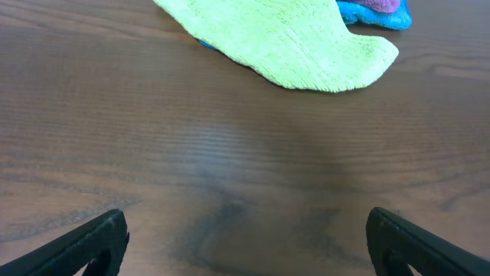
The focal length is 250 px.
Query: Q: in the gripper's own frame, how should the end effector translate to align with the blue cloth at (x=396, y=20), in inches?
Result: 8.4 in right and 3.0 in up, then it's aligned.
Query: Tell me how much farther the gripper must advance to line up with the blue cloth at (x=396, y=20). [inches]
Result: 12.2 in forward.
